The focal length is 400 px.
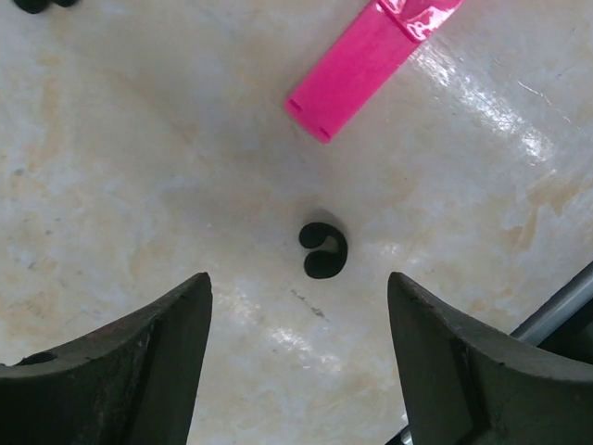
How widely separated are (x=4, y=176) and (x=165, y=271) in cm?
9.2

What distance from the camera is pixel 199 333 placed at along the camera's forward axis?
0.130m

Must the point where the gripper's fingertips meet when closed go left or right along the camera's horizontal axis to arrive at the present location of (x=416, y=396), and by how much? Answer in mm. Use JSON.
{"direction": "right", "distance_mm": 32}

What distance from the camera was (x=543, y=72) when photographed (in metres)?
0.161

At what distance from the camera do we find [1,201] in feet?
0.684

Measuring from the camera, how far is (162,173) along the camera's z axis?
7.63 inches

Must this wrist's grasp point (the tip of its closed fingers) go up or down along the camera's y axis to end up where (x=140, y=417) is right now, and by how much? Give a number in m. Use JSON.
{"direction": "down", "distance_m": 0.019}

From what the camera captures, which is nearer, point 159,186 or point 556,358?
point 556,358

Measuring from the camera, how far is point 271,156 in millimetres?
185

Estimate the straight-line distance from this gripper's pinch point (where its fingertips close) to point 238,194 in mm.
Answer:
63

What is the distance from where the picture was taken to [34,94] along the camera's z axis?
0.618ft

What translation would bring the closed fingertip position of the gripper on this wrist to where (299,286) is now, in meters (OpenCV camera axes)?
(0.000, 0.011, 0.057)

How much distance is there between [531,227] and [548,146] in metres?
0.037

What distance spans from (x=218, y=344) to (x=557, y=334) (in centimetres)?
17.7

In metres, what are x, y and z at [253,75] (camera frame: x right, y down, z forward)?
(-0.019, -0.064, 0.175)

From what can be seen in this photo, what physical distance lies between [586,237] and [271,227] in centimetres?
14.8

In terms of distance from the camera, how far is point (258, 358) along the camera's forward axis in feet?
0.730

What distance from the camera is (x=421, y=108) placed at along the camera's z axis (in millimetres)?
171

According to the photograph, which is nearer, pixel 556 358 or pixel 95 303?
pixel 556 358

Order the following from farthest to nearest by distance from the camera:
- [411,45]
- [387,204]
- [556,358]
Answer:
[387,204] > [411,45] > [556,358]

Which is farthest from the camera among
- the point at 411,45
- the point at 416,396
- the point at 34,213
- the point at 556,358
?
the point at 34,213

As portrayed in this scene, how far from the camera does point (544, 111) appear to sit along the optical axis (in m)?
0.166

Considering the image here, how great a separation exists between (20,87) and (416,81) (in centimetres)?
17.9

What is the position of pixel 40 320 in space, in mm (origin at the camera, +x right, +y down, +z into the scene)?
(-145, 56, 230)

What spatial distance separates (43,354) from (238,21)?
144 millimetres

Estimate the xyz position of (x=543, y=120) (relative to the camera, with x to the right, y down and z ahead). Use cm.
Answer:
(10.6, -4.4, 16.7)
